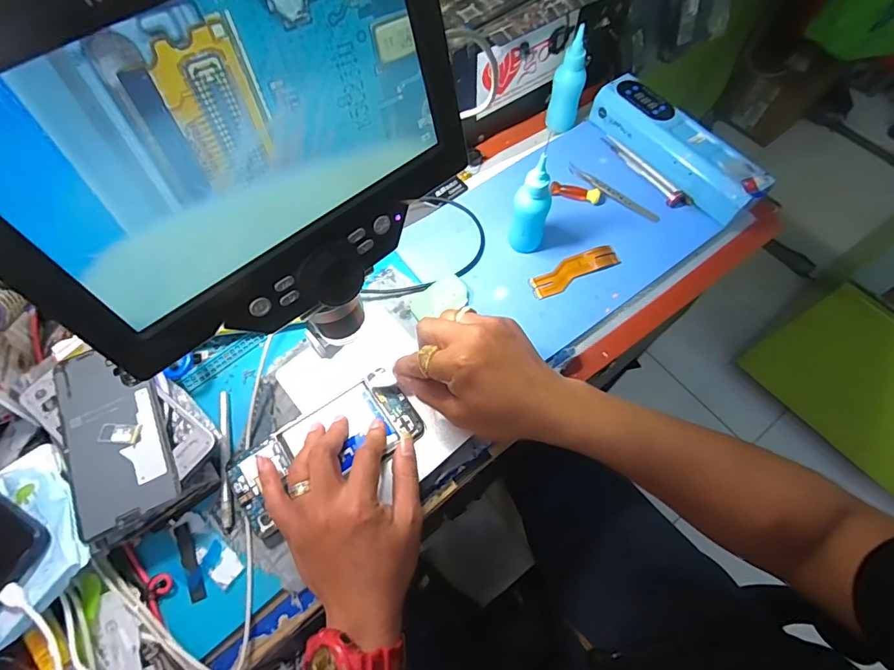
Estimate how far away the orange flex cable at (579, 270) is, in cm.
47.5
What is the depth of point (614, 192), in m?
0.51
